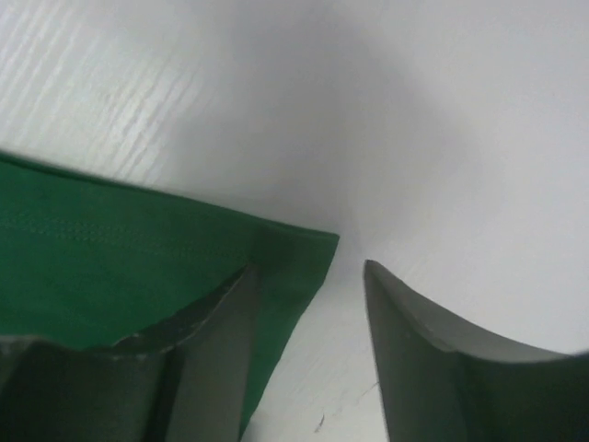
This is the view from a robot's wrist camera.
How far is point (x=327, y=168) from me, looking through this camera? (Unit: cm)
Close to 13.7 cm.
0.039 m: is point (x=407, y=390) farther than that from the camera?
Yes
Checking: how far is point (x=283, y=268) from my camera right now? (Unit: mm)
I'd estimate 148 mm.
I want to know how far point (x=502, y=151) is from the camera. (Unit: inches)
Looks like 6.0 in.
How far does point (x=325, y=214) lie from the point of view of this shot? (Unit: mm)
That's 144 mm.
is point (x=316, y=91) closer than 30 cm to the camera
Yes
